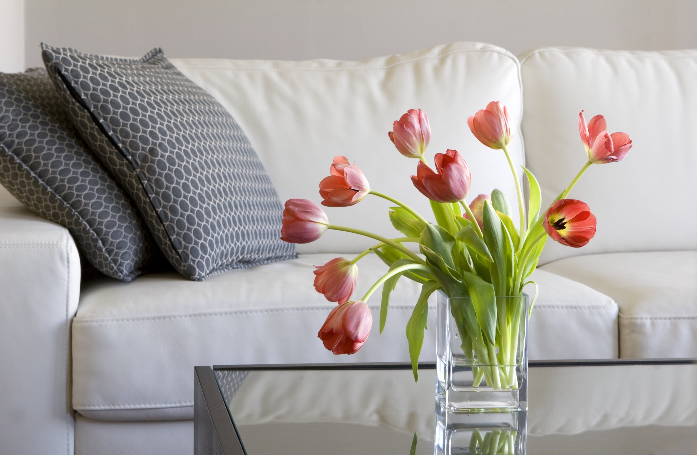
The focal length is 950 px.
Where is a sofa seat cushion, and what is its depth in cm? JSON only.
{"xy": [269, 329], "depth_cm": 138.7}
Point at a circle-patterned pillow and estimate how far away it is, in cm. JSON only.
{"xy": [175, 159], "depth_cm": 146.4}
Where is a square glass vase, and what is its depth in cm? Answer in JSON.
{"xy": [481, 356], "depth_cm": 97.3}
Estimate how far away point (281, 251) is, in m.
1.66
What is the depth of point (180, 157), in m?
1.47
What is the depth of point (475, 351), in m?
0.97
